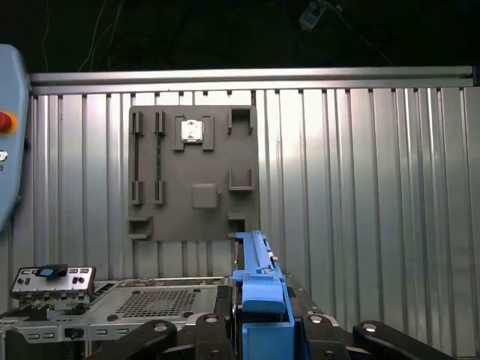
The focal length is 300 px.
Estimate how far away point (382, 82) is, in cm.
50.0
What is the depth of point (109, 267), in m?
0.476
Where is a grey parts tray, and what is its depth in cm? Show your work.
Pixel: (193, 154)
Opposite edges: (193, 106), (193, 240)
Span in pixels = 240 - 106 = 134 px
Real span ≈ 21.6 cm
Depth = focal length × real span / span in pixels = 300 × 21.6 / 134 = 48.4 cm
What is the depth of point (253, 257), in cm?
18.2
